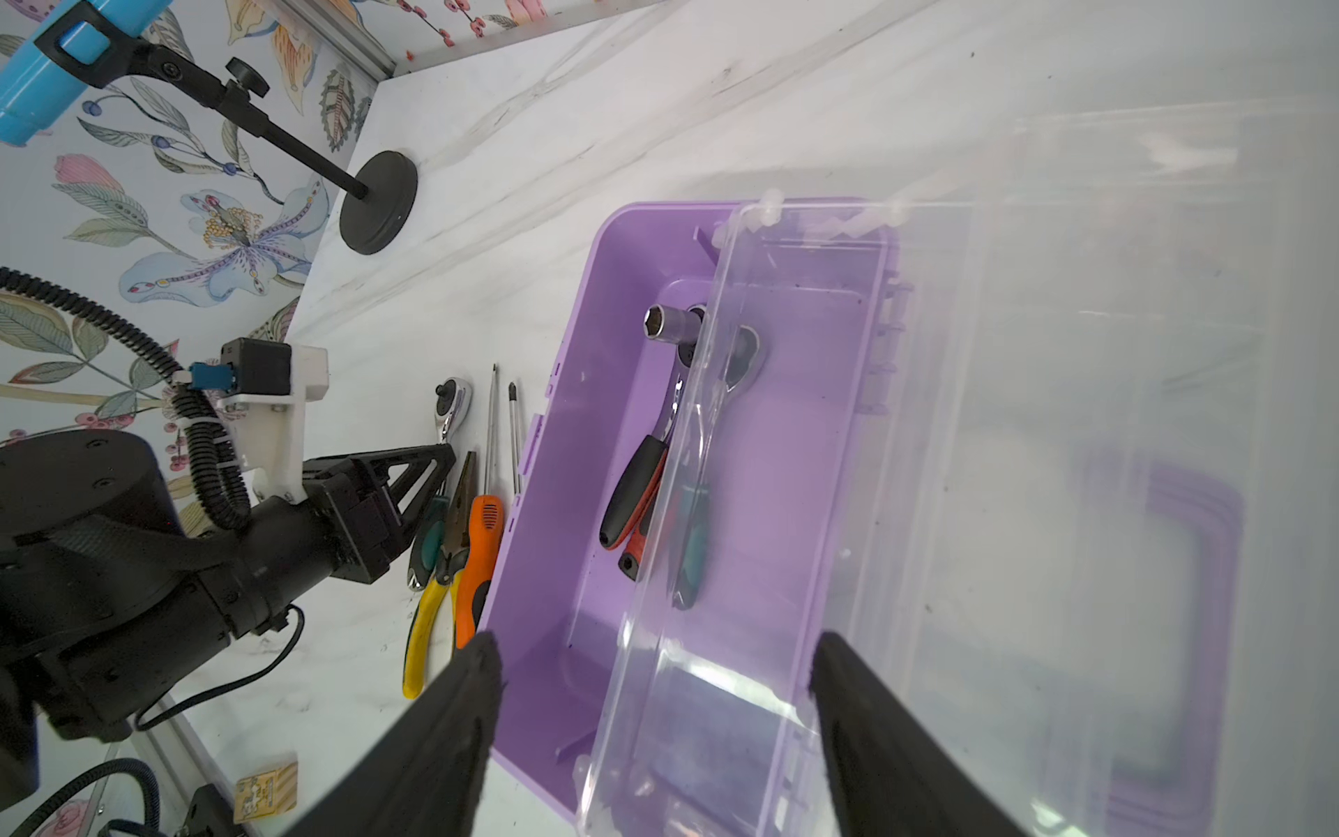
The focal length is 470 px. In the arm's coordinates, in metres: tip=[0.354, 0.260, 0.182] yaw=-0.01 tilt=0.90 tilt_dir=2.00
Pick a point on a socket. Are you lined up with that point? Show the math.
Socket: at (667, 319)
Where the gripper would land if lowered vertically: (801, 602)
Error right in the image: about -0.050 m
Error up in the image: about 0.140 m
Image right, in the arm's axes = (cos(yaw), sin(yaw)) = (cos(-0.01), sin(-0.01)) = (1.000, -0.010)
Image up, in the arm's axes = (-sin(yaw), cos(yaw)) = (0.010, 1.000)
Move = error right * image right + error up * image up = -0.050 * (1.000, -0.010) + 0.140 * (0.010, 1.000) = (-0.049, 0.141) m
New position = tip + move = (0.354, 0.260) + (-0.049, 0.141) = (0.305, 0.401) m
Distance to move = sqrt((-0.049)^2 + 0.141^2) = 0.149 m
Lined up (within 0.02 m)? 0.149 >= 0.02, so no
